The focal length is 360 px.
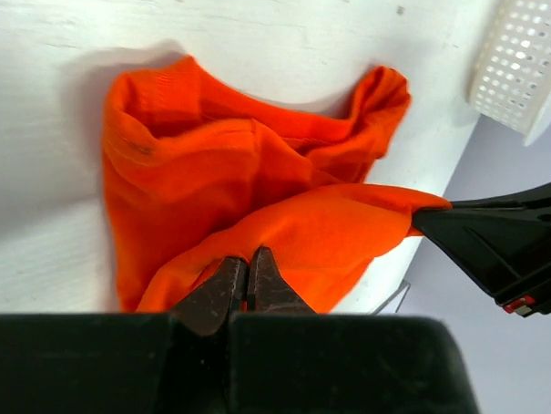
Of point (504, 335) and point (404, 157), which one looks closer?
point (404, 157)

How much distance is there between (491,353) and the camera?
0.732 metres

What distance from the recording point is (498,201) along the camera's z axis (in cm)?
25.3

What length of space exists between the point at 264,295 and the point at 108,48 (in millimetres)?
101

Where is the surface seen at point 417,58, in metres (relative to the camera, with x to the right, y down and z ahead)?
(0.122, -0.127, 0.311)

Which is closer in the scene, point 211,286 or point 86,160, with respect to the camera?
point 211,286

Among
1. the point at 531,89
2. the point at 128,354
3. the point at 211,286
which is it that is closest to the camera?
the point at 128,354

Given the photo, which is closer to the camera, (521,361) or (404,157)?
(404,157)

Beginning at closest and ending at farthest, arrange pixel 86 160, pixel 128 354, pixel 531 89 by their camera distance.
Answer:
1. pixel 128 354
2. pixel 86 160
3. pixel 531 89

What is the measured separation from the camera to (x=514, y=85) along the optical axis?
0.408 m

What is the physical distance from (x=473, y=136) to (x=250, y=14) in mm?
603

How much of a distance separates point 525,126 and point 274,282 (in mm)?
444

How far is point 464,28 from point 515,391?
72.0cm

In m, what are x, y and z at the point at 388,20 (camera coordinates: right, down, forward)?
(0.078, -0.128, 0.249)

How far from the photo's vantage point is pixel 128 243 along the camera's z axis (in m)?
0.159

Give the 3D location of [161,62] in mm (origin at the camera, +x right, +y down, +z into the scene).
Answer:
(-45, -57, 140)

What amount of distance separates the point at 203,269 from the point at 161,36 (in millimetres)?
93

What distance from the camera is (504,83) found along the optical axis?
1.363 ft

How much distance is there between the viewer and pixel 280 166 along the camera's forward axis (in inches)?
8.11

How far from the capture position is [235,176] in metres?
0.185

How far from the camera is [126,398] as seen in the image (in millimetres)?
29

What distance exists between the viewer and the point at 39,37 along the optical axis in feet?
0.352
